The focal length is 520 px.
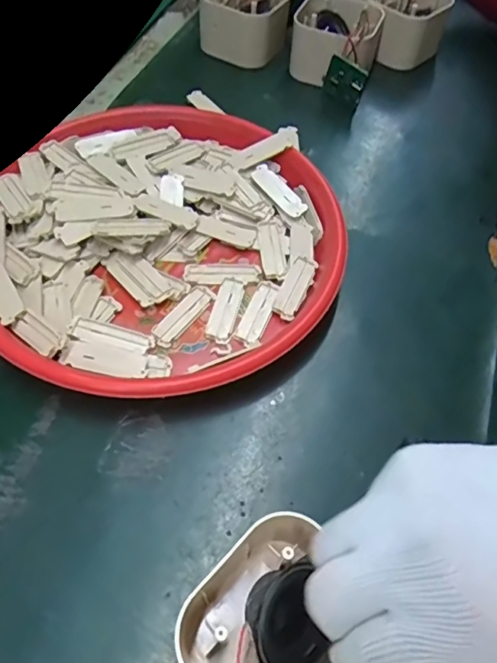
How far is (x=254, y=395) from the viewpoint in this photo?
36.6cm

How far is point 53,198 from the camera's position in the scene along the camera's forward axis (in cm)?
41.4

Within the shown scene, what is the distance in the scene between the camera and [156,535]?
12.20 inches

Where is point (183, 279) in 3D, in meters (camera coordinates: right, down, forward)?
(-0.051, -0.041, 0.410)

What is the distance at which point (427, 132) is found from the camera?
529mm

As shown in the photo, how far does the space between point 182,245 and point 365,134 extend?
0.250 metres

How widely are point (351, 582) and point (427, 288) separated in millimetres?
281

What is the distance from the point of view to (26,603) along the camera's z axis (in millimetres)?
287

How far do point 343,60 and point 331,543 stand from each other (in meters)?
0.488

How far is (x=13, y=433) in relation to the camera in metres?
0.340

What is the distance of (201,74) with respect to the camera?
58.7 cm

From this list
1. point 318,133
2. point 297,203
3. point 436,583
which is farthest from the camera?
point 318,133

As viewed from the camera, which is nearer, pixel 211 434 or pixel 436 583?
pixel 436 583

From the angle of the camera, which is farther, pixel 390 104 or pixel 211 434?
pixel 390 104

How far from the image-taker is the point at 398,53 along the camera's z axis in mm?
592

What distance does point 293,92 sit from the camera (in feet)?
1.877

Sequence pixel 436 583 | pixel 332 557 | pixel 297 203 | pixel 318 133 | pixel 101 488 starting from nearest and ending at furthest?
pixel 436 583
pixel 332 557
pixel 101 488
pixel 297 203
pixel 318 133

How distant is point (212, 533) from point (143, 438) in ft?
0.247

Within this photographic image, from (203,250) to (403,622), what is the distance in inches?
12.19

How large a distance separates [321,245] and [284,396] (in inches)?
5.31

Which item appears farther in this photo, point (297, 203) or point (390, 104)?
point (390, 104)

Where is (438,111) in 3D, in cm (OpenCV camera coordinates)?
(20.2, -23.4, 55.3)

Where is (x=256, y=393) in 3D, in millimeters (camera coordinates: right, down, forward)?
(5, 44, 367)
